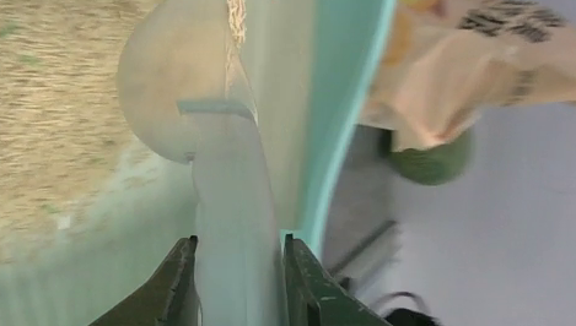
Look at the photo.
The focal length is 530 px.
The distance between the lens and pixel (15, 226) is 11.7 in.
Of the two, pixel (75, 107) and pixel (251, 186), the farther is pixel (75, 107).
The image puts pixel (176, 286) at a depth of 4.0 in.
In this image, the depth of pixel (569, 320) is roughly 33.5 in.
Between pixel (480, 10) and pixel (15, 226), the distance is 13.7 in.
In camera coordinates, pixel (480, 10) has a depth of 15.7 in.
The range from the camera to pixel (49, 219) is 12.5 in.
